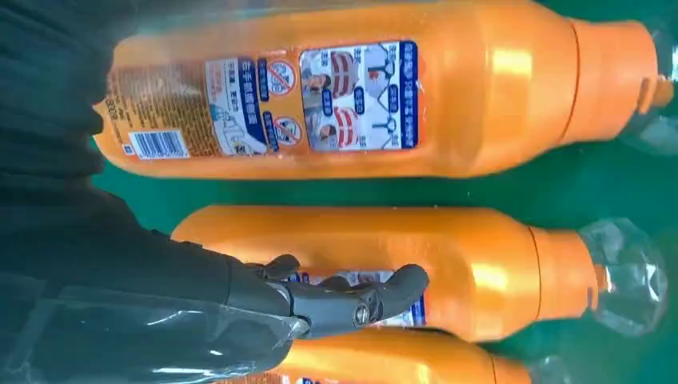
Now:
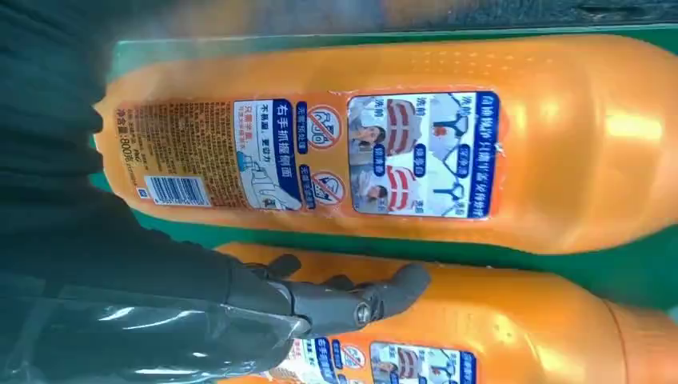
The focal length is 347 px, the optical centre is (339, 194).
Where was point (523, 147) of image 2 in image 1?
[436, 84]
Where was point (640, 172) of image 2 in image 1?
[521, 97]
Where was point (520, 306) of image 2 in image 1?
[456, 231]
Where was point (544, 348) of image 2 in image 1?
[476, 265]
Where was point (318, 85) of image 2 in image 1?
[274, 42]
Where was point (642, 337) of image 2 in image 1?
[552, 248]
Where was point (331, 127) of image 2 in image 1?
[287, 77]
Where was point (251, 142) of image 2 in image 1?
[221, 95]
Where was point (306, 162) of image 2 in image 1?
[268, 109]
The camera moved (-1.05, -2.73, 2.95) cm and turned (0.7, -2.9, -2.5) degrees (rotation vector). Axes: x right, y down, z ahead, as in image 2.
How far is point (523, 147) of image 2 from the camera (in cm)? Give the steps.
In image 1: (436, 84)
Lens distortion: small
With the camera's turn undone = (436, 84) rotated by (-0.7, 2.9, 2.5) degrees = (460, 92)
Disparity in x = 460 - 523 = -63 px
Pixels from centre = 460 - 339 = 121 px
Depth = (focal length * move right - pixels from centre * move ahead) / disparity = (347 * (-1.05) - 121 * 2.95) / (-63) = (-364.35 - 356.95) / (-63) = -721.3 / (-63) = 11.4 cm
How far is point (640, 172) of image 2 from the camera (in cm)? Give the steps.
In image 1: (521, 97)
Lens distortion: small
With the camera's turn undone = (521, 97) rotated by (-0.7, 2.9, 2.5) degrees = (548, 107)
Disparity in x = 548 - 640 = -92 px
Pixels from centre = 548 - 339 = 209 px
Depth = (focal length * move right - pixels from centre * move ahead) / disparity = (347 * (-1.05) - 209 * 2.95) / (-92) = (-364.35 - 616.55) / (-92) = -980.9 / (-92) = 10.7 cm
